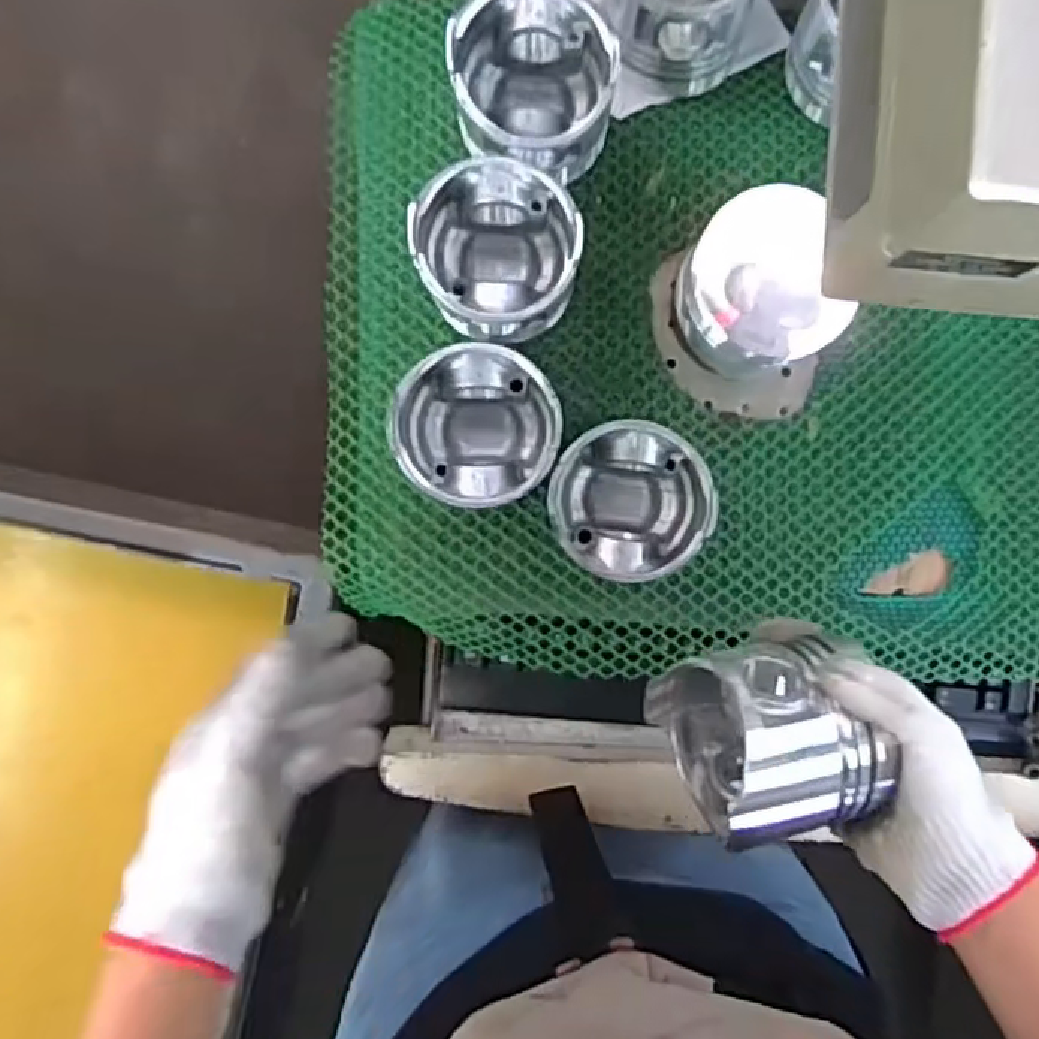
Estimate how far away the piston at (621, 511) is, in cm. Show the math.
Edges: (546, 503), (719, 504)
Actual size ≈ 10.2 cm
Size in pixels = sqrt((719 - 546)^2 + (504 - 503)^2) = 173 px
Focal length ≈ 930 px
Distance from the camera = focal length * actual size / size in pixels = 930 * 10.2 / 173 = 54.8 cm
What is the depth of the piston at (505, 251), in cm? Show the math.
Edges: (494, 157), (494, 342)
Actual size ≈ 10.7 cm
Size in pixels = 342 - 157 = 185 px
Distance from the camera = focal length * actual size / size in pixels = 930 * 10.7 / 185 = 53.8 cm
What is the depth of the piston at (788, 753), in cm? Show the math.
Edges: (643, 712), (854, 652)
Actual size ≈ 10.4 cm
Size in pixels = sqrt((854 - 643)^2 + (712 - 652)^2) = 219 px
Distance from the camera = focal length * actual size / size in pixels = 930 * 10.4 / 219 = 44.2 cm
